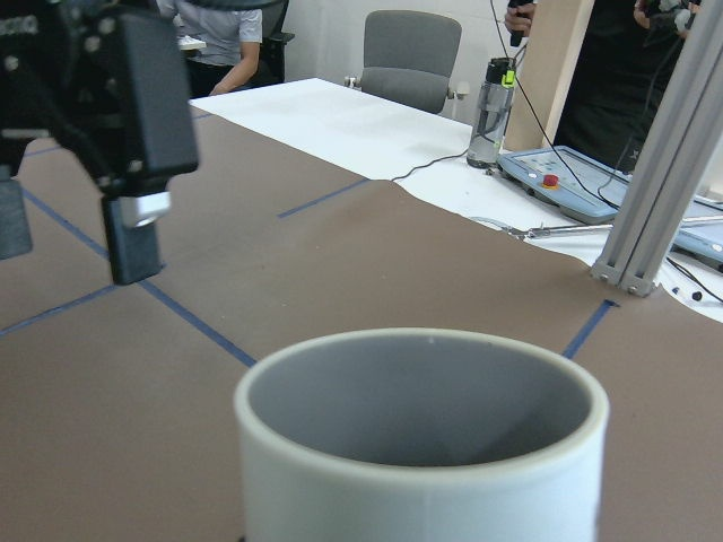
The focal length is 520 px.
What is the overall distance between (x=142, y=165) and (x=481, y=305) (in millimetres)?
409

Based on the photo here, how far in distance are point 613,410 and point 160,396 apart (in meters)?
0.387

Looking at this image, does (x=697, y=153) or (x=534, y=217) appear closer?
(x=697, y=153)

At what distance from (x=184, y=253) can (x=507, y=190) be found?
27.86 inches

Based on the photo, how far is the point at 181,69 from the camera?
0.256 meters

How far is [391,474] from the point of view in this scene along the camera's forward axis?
0.088m

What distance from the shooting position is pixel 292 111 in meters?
1.402

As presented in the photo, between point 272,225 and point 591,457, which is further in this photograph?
point 272,225

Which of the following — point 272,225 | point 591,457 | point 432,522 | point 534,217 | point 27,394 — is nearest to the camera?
point 432,522

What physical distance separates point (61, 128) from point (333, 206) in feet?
1.637

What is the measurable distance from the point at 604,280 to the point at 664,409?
0.187 m

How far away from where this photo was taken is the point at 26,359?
1.485ft

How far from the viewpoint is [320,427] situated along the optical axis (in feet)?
0.437

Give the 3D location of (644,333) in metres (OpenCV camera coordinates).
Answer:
(0.297, 0.068, 0.550)

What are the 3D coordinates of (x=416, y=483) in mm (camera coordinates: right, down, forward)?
(9, 36, 87)

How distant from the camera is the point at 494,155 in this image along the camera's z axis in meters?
1.162

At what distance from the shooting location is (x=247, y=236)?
656 mm

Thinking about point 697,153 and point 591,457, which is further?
point 697,153

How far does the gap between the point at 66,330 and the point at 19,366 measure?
0.052 meters

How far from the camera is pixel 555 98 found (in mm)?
1193

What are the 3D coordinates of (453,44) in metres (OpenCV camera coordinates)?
(0.394, -0.978, 2.273)

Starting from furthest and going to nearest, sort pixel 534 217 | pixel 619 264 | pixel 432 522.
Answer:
pixel 534 217 > pixel 619 264 > pixel 432 522

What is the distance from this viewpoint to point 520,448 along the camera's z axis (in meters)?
0.131
